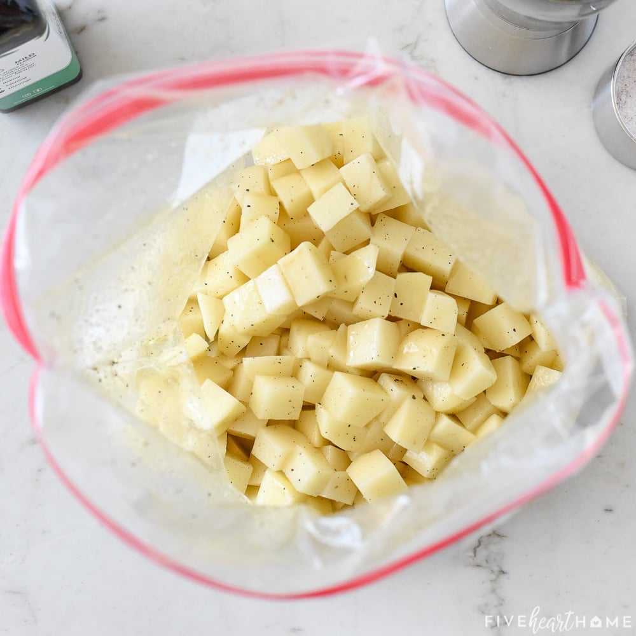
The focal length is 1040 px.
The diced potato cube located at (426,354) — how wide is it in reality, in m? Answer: Looks like 0.021 m.
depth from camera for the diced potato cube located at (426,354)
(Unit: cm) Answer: That's 36.2 cm.
